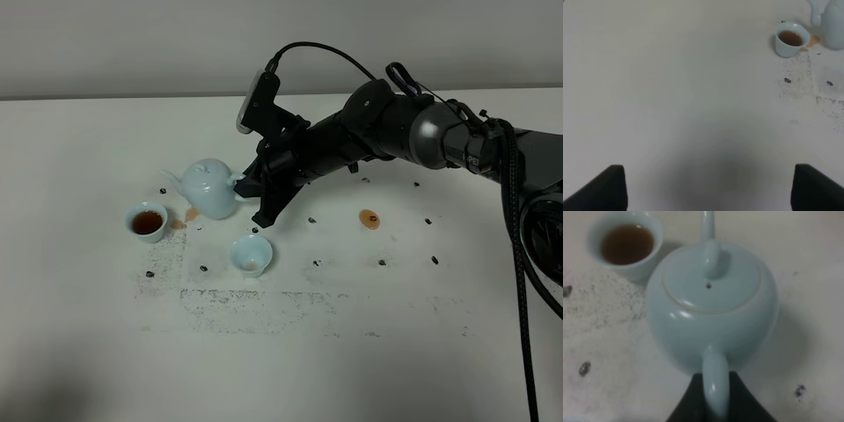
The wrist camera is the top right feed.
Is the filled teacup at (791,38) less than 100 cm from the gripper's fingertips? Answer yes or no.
Yes
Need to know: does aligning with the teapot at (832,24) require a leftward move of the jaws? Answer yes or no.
No
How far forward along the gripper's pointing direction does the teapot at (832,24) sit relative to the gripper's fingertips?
About 14.9 in
